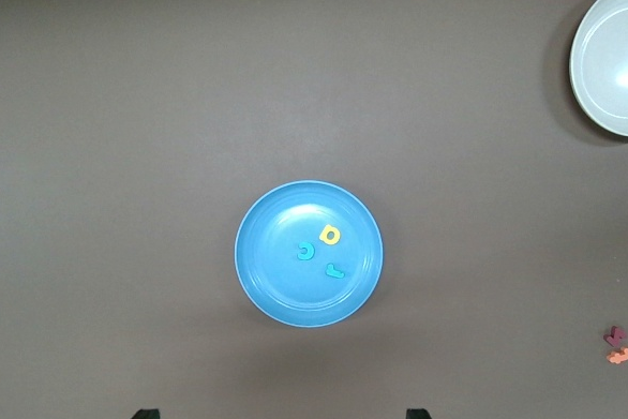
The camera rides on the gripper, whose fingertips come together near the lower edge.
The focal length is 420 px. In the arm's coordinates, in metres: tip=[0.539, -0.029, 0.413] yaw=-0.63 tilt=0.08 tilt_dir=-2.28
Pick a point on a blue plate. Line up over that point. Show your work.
Blue plate: pixel (309, 256)
Spot straight below the gripper: (305, 257)
Error right in the image ~ 0.006 m
Error up in the image ~ 0.002 m
Image right, in the arm's axes = (cos(yaw), sin(yaw)) = (cos(-0.63), sin(-0.63)) = (0.808, -0.589)
Image up, in the arm's axes = (-sin(yaw), cos(yaw)) = (0.589, 0.808)
Move = error right * image right + error up * image up = 0.006 * (0.808, -0.589) + 0.002 * (0.589, 0.808) = (0.006, -0.002) m
New position = tip + move = (0.539, -0.029) + (0.006, -0.002) = (0.545, -0.031) m
Length of the move = sqrt(0.006**2 + (-0.002)**2) = 0.006 m
Already lined up (within 0.02 m)? 0.006 < 0.02, so yes
